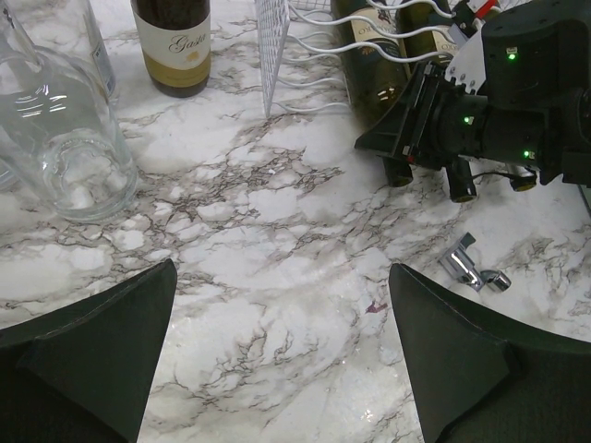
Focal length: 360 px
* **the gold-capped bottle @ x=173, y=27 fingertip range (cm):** 30.8
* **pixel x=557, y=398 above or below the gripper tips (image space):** below
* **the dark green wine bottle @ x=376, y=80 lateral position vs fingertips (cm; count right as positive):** 9.9
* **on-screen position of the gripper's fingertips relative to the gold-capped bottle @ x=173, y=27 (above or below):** below
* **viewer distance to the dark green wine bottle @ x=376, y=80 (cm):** 42.7
